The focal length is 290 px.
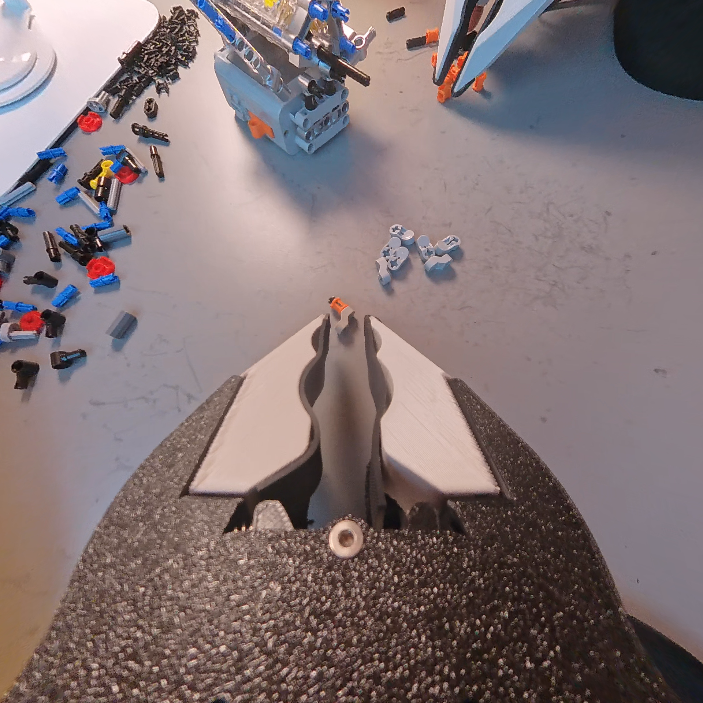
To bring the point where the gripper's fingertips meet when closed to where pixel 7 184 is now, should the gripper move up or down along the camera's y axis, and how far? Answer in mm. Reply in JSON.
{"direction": "up", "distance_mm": 99}

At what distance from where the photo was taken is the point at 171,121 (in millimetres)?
217

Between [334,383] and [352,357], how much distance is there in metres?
0.017

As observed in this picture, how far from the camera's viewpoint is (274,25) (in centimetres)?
14.9

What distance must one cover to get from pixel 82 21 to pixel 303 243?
28.7 centimetres

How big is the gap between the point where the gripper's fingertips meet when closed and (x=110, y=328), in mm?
137

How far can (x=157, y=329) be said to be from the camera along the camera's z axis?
173mm

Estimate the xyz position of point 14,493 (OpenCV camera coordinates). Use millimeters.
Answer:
(-172, 72, 151)

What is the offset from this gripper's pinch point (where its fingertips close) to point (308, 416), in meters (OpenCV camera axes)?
(-0.012, 0.032, -0.071)

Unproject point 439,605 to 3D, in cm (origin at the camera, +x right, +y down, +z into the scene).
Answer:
(1.3, 3.8, 4.4)

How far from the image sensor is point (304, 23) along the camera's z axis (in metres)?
0.147

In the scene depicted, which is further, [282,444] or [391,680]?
[282,444]

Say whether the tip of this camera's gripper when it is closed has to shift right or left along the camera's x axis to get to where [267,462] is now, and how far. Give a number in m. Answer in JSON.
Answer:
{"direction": "left", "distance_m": 0.020}

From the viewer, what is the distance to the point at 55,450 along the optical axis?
0.156 metres

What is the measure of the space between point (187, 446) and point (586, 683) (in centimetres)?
8.1

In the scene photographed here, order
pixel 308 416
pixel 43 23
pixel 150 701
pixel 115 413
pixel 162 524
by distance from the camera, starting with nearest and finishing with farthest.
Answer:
pixel 150 701 < pixel 162 524 < pixel 308 416 < pixel 115 413 < pixel 43 23

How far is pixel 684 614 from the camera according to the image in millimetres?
127

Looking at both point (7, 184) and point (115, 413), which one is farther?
point (7, 184)

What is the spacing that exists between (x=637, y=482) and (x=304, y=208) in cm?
23.5

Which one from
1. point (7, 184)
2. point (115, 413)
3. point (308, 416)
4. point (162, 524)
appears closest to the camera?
point (162, 524)

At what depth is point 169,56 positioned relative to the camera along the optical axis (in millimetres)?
232

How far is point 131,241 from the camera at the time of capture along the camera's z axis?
190 millimetres

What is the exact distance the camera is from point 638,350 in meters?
0.159

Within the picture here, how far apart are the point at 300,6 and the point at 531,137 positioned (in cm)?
15.9

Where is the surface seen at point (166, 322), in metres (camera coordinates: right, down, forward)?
(-0.109, -0.017, 0.174)

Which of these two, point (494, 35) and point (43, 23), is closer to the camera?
point (494, 35)

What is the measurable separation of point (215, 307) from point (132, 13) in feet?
0.929
